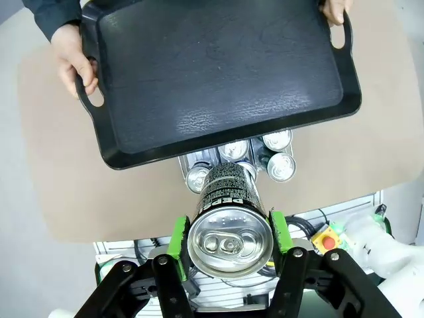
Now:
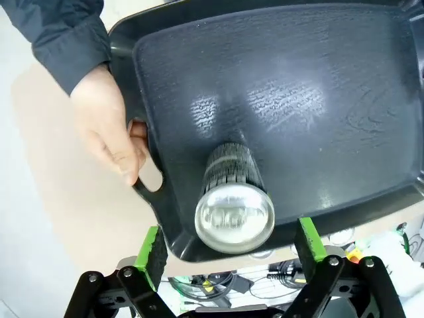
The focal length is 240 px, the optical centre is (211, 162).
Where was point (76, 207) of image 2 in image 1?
[56, 165]
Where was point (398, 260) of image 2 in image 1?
[377, 240]
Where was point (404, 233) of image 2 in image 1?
[385, 218]
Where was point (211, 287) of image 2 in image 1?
hidden
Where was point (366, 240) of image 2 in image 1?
[342, 223]
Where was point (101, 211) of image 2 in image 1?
[76, 167]
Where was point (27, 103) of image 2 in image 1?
[29, 76]
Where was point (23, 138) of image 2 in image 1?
[21, 106]
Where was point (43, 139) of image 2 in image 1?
[37, 105]
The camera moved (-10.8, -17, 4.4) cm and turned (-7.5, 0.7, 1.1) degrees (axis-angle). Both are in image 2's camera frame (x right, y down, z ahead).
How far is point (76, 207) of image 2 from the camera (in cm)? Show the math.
Match in image 1: (56, 165)
Lens distortion: too large to triangulate
Depth by eye ≈ 52.4 cm
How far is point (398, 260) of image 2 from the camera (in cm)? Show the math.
Match in image 1: (377, 240)
Lens distortion: too large to triangulate
Depth by eye ≈ 54.4 cm
